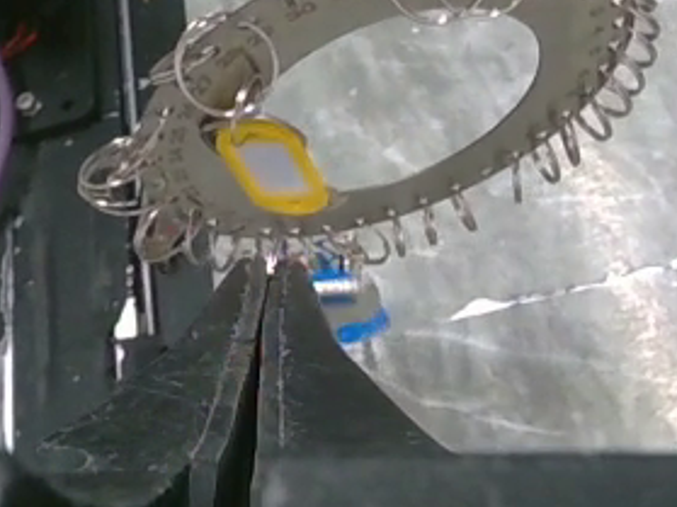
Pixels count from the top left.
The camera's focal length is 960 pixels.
Does the spot at 154,343 appear closer to the camera than the spot at 66,8 in this picture? Return a boolean. True
Give the depth of the spot at 636,277 relative to the camera. 39.7 cm
Work out how far the spot at 112,83 is from the camera's viewpoint. 49.8 cm
What's the z-distance of the spot at 411,357 from the camera? 40.7 cm
So how far away from us is the spot at 224,454 in this picture? 7.9 cm
What's the camera depth reading for the spot at 549,399? 38.7 cm
In three-dimensional space, how far apart are the spot at 112,83 and the spot at 549,399? 27.4 cm
